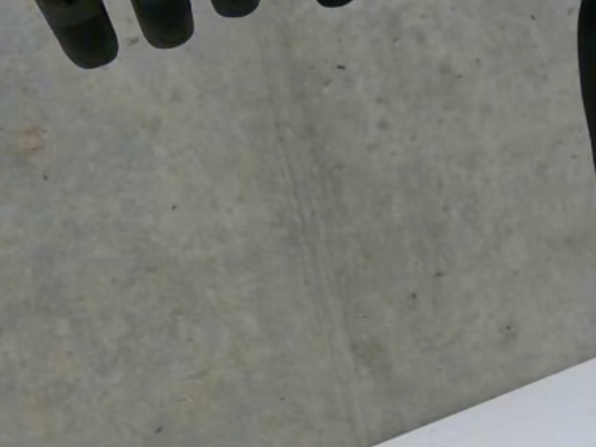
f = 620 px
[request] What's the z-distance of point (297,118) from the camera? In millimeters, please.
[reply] approximately 677 millimeters
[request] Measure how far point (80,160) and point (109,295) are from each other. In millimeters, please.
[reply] approximately 136 millimeters
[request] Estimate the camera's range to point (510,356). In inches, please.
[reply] approximately 29 inches
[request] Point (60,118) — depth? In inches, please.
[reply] approximately 24 inches
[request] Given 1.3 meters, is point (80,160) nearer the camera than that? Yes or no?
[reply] yes
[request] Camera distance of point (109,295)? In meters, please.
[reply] approximately 0.63 meters
